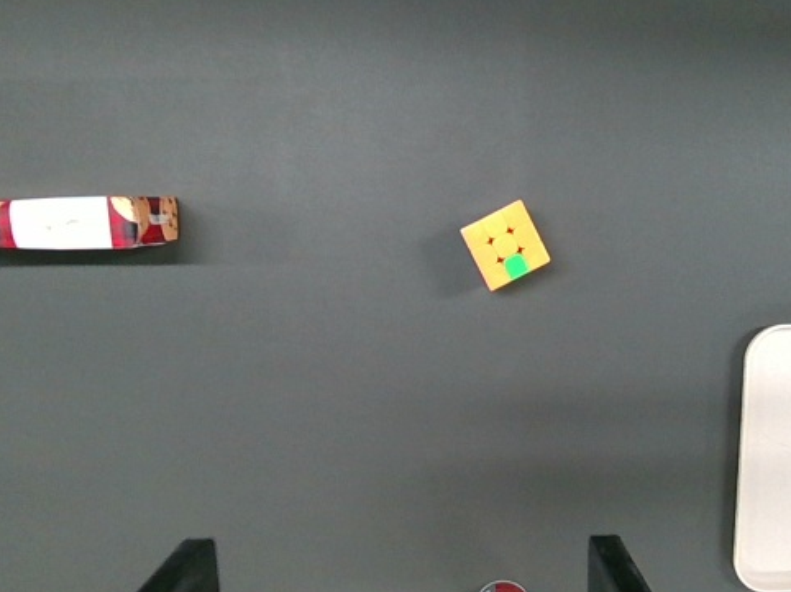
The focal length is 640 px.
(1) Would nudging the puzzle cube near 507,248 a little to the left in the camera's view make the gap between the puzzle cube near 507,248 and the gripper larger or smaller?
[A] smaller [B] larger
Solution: [A]
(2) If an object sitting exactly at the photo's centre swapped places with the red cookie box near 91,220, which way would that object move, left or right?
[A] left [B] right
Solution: [A]
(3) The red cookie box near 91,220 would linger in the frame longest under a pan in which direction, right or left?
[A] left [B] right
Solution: [A]
